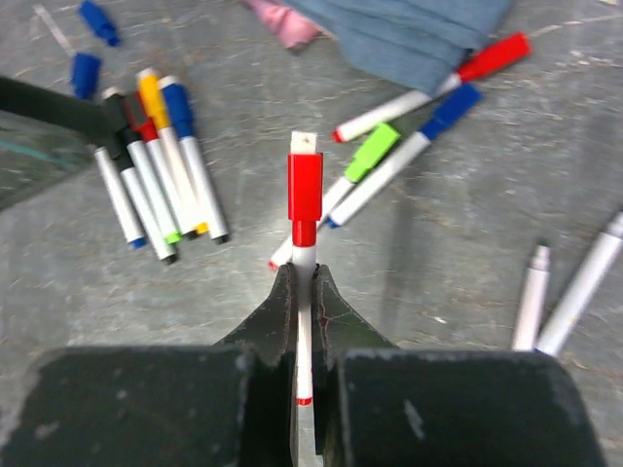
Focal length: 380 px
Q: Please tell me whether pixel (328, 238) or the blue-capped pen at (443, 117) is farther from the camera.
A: pixel (328, 238)
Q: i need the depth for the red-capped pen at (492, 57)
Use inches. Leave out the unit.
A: 7.3
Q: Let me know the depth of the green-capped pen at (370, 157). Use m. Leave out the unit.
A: 0.205
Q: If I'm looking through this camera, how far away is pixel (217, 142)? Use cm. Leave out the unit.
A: 24.5
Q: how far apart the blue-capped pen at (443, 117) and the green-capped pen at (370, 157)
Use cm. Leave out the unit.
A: 4.2
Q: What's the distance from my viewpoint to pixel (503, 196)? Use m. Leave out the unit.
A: 0.199
